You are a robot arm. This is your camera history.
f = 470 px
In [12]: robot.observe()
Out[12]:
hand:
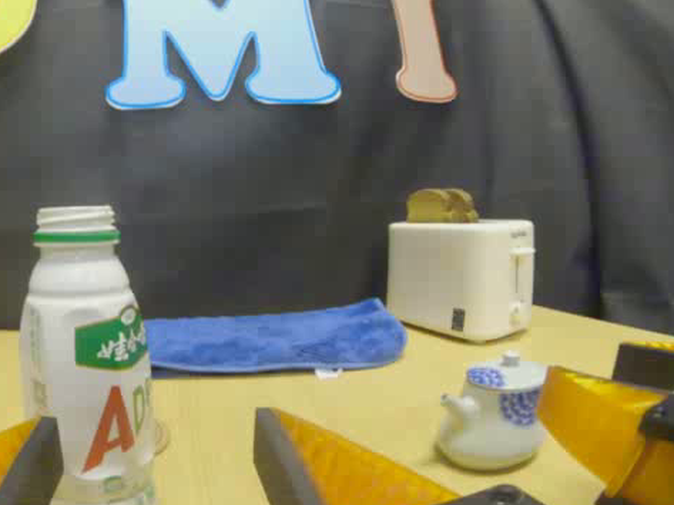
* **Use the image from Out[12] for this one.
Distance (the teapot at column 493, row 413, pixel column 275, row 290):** 0.496 meters.
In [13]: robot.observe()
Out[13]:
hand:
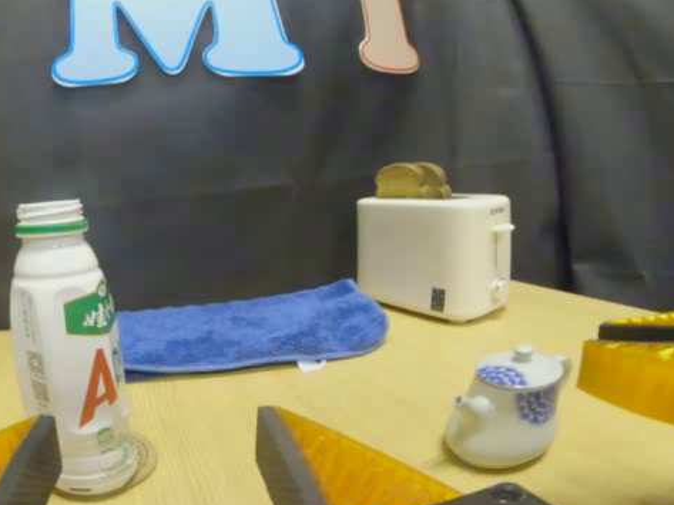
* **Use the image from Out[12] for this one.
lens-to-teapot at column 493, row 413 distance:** 0.284 meters.
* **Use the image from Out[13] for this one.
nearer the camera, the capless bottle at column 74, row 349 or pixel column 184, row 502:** The capless bottle at column 74, row 349.
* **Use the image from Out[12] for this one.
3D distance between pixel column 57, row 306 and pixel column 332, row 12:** 0.797 meters.
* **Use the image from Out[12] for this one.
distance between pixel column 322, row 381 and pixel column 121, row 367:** 0.326 meters.
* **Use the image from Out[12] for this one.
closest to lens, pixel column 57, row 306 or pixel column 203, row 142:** Pixel column 57, row 306.
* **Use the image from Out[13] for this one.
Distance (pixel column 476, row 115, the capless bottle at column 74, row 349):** 0.928 meters.
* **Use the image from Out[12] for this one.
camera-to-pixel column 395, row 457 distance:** 0.321 meters.
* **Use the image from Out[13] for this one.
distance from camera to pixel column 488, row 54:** 0.958 meters.
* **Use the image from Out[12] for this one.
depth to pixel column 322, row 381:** 0.483 meters.
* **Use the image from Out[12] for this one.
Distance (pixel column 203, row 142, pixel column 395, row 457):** 0.563 meters.
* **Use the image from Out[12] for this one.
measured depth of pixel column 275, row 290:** 0.729 meters.
